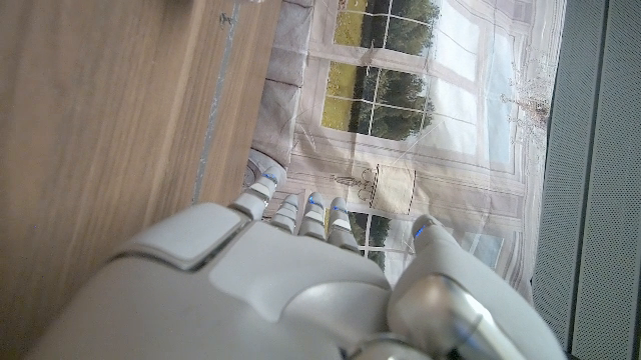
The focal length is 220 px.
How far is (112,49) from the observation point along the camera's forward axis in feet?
0.382

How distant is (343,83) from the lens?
1.808ft

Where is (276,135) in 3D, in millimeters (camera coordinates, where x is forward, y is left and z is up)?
(544, 116, 119)

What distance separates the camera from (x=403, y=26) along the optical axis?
534 mm

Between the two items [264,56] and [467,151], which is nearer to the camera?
[264,56]

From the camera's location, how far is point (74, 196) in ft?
0.367

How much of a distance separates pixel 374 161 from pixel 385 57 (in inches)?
9.14

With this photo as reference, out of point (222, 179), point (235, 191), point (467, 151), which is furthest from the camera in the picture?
point (467, 151)

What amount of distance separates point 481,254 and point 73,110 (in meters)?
0.768

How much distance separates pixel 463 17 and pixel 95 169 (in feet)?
2.608

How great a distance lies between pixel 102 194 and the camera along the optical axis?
0.128 metres

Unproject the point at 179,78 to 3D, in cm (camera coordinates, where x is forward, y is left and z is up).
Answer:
(18.2, 11.9, 8.3)

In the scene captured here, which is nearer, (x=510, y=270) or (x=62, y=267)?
(x=62, y=267)

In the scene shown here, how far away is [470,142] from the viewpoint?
57.6 centimetres

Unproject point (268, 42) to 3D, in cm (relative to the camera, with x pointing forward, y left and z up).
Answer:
(48.7, 12.2, 29.5)

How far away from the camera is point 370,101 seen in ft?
1.807

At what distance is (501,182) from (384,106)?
37.4cm

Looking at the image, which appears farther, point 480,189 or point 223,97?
point 480,189

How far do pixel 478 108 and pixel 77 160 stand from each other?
2.430 feet

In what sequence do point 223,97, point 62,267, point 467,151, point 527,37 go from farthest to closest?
point 527,37, point 467,151, point 223,97, point 62,267

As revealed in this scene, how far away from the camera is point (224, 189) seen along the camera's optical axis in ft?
1.220

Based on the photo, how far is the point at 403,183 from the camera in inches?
22.81

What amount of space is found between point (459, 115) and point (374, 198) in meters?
0.292
